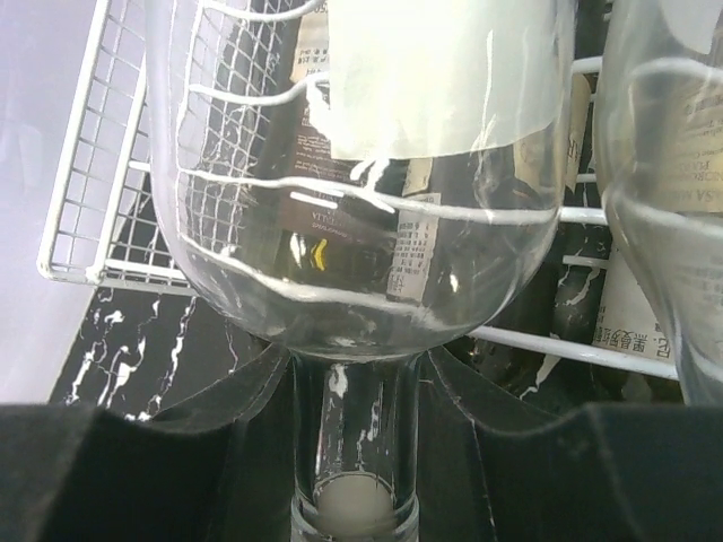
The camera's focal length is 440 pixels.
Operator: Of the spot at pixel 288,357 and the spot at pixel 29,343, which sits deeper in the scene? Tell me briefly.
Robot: The spot at pixel 29,343 is the more distant one.
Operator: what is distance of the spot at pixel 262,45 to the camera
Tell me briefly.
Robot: Its depth is about 0.083 metres.
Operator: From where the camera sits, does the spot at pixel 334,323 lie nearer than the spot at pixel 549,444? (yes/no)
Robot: No.
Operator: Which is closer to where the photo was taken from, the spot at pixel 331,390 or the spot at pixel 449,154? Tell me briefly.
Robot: That would be the spot at pixel 449,154.
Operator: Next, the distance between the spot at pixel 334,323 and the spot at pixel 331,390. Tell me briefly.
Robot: Best guess: 0.026 metres.
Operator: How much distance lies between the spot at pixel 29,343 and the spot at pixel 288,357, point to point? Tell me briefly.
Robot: Around 0.420 metres.
